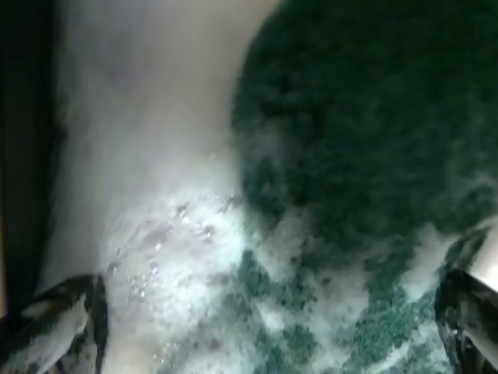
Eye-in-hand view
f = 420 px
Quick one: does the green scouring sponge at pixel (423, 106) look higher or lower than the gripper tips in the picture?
In the picture, the green scouring sponge at pixel (423, 106) appears higher than the gripper tips.
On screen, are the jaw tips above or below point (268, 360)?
In the photo, the jaw tips are above point (268, 360).
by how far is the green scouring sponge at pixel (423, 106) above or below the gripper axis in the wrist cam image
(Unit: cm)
Around 4.2 cm up, I think.
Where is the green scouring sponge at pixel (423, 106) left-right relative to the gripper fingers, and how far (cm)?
It comes to 3.2 cm to the right.
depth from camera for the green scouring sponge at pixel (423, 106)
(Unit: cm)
8.6 cm or so.
